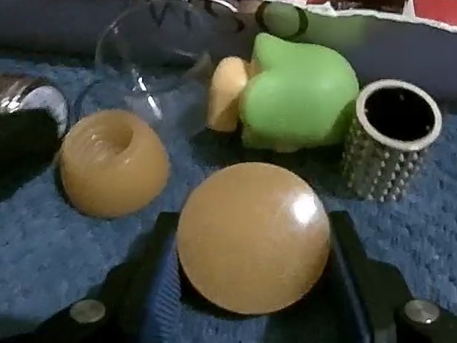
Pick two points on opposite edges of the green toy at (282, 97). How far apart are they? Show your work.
True size ≈ 3.4 cm
Edges: (270, 149), (295, 42)
Size in pixels = √((295 - 270)² + (149 - 42)²) = 110 px
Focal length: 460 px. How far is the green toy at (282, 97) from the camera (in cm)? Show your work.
Depth = focal length × true size / size in pixels = 460 × 3.4 / 110 = 14.2 cm
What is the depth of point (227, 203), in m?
0.109
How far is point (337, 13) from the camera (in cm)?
14.6
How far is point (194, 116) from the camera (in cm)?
16.8
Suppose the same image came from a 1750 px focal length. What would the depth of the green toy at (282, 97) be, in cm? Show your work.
Depth = focal length × true size / size in pixels = 1750 × 3.4 / 110 = 54.1 cm
